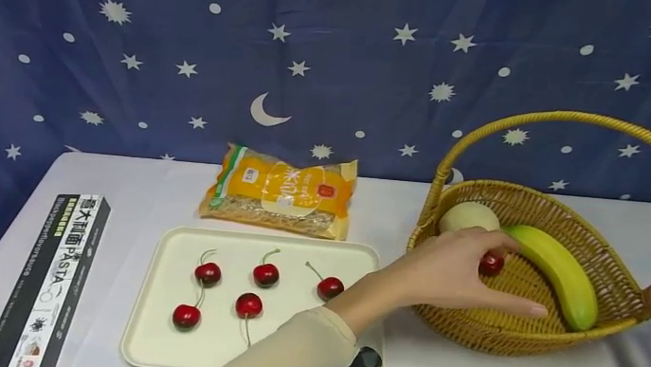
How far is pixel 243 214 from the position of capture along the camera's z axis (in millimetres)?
646

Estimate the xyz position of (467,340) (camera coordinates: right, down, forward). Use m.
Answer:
(0.163, 0.202, 0.537)

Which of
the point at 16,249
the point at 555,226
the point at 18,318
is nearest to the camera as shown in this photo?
the point at 18,318

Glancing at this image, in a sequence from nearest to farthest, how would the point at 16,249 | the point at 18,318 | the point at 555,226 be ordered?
the point at 18,318
the point at 16,249
the point at 555,226

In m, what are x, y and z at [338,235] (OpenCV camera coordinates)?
(0.018, 0.080, 0.637)

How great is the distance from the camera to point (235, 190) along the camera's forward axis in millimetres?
659

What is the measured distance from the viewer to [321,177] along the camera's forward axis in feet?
2.242

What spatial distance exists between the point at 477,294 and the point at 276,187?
0.329 meters

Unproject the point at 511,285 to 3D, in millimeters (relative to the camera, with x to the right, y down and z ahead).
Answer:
(241, 149, 618)

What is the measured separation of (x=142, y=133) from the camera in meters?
0.693

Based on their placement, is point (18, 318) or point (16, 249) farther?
point (16, 249)

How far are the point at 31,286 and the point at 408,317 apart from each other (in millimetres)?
459

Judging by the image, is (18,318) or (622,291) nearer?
(18,318)

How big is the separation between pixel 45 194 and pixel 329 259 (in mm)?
437

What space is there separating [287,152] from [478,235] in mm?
355

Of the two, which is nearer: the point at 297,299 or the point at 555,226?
the point at 297,299

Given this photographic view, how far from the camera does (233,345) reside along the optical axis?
0.515 meters

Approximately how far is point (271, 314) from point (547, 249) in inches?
14.49

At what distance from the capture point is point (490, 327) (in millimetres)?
489

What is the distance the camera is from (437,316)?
1.779 ft

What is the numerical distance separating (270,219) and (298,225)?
0.040 metres

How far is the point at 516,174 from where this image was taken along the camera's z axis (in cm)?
74.5

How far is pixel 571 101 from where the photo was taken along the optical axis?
0.639 m
